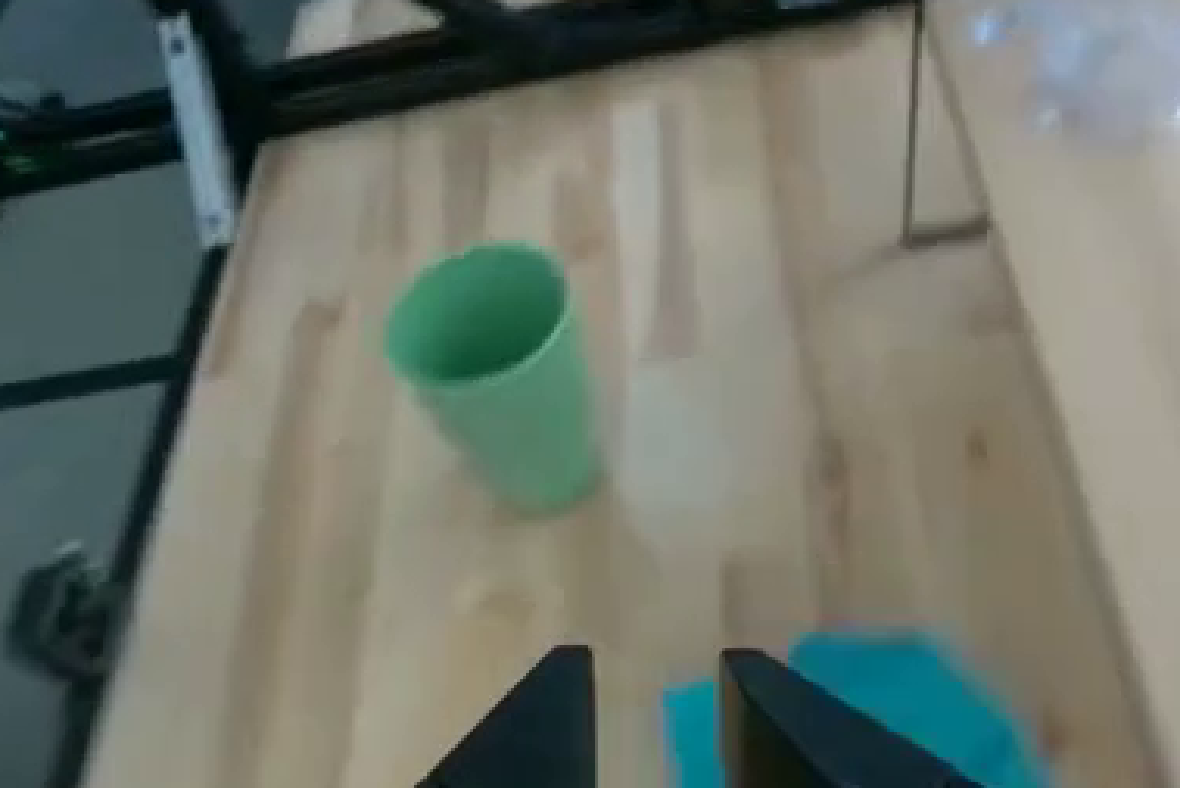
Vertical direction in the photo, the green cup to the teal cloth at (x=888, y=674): down.
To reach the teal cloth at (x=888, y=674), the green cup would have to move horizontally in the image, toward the right.
